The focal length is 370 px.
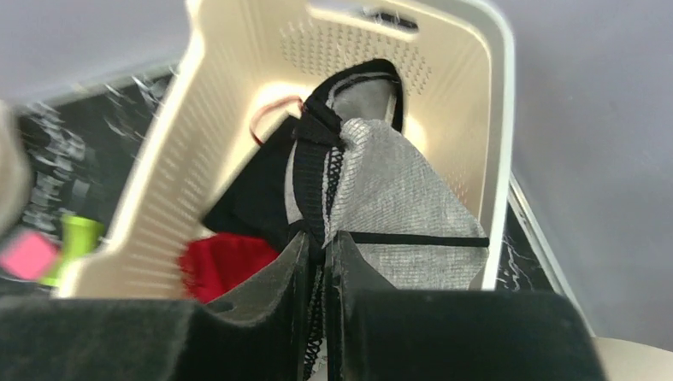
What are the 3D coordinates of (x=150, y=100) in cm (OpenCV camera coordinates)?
(-23.7, -11.5, 47.5)

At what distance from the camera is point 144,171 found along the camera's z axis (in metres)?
0.284

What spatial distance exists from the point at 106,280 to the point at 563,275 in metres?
0.487

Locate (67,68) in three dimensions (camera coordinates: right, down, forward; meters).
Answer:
(-0.336, -0.152, 0.463)

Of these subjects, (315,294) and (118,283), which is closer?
(315,294)

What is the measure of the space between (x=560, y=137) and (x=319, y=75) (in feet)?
0.959

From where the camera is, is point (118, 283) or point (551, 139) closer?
point (118, 283)

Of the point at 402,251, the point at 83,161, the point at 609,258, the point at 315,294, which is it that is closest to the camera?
the point at 315,294

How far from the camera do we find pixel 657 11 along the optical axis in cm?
29.2

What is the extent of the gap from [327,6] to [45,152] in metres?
0.377

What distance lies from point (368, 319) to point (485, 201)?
0.272 m

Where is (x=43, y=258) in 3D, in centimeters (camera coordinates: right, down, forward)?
(-31.4, 7.3, 39.5)

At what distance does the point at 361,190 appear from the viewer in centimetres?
15.0

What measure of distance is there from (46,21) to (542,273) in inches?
25.00

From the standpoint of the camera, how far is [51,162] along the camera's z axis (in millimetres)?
444

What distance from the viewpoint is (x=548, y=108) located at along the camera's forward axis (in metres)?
0.427

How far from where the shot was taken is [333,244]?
0.439 feet

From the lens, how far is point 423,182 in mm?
177

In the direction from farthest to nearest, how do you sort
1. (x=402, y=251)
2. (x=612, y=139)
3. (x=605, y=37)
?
(x=612, y=139), (x=605, y=37), (x=402, y=251)

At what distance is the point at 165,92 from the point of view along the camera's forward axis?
47.9 cm

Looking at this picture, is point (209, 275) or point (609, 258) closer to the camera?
point (209, 275)

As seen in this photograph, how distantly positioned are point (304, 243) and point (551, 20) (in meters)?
0.403

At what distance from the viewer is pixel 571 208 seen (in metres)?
0.440
